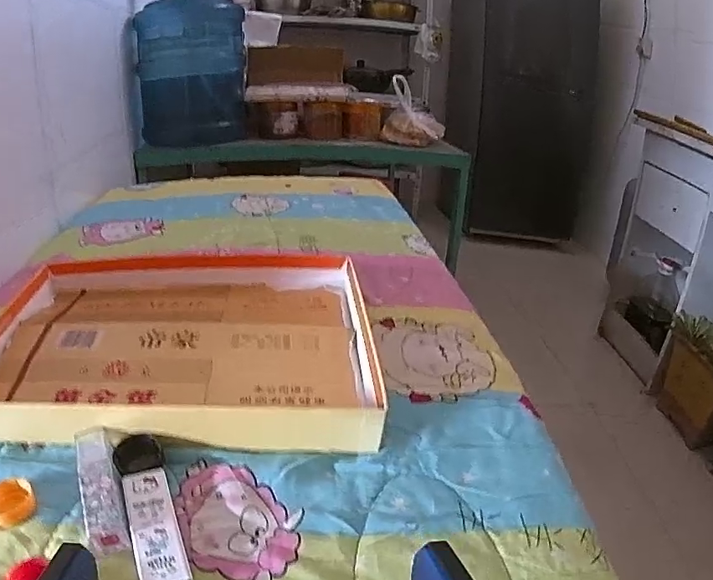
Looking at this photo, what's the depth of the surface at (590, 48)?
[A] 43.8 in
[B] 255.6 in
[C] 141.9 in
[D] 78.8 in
[D] 78.8 in
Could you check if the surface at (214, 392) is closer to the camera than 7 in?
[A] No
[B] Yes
[A] No
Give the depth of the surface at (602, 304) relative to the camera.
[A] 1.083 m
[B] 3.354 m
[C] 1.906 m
[C] 1.906 m
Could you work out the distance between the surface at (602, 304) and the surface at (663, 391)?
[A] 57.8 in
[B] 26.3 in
[B] 26.3 in
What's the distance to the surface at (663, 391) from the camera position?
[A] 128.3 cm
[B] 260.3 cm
[A] 128.3 cm
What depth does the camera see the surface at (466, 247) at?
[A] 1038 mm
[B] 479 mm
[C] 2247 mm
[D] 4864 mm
[C] 2247 mm
